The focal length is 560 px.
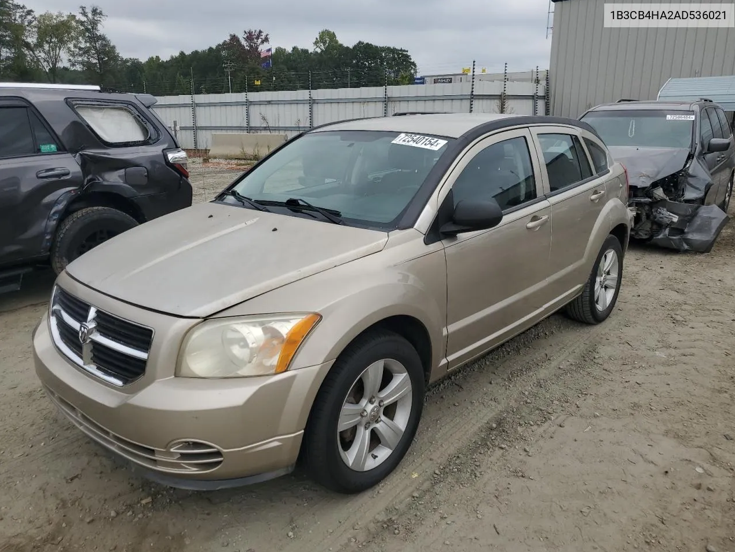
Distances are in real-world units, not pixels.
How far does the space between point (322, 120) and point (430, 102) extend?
456 centimetres

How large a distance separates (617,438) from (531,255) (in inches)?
46.7

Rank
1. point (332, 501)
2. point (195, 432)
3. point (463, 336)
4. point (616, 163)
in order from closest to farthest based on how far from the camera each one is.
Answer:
point (195, 432)
point (332, 501)
point (463, 336)
point (616, 163)

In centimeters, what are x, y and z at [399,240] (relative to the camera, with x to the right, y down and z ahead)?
(16, -18, 275)

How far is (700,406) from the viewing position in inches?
137

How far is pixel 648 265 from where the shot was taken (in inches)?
260

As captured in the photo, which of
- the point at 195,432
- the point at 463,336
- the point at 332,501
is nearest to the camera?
the point at 195,432

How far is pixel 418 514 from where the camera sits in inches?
101

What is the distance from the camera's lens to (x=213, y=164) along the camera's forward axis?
1865 centimetres

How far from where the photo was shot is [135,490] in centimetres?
270

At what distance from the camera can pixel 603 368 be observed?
4.01 m

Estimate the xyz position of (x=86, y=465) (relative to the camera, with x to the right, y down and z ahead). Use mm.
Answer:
(-1443, 971, 2879)

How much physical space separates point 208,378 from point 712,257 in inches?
271

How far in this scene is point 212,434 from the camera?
213 cm

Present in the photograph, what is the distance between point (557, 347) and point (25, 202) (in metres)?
4.55

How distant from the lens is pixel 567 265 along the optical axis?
4.02 metres

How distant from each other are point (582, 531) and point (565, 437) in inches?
29.7

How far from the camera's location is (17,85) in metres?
5.02

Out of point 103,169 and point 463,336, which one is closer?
point 463,336

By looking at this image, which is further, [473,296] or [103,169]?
[103,169]

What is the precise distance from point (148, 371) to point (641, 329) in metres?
4.06

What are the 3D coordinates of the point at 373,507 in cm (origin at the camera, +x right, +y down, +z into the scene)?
(3, 107, 260)

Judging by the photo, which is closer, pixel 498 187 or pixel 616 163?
pixel 498 187
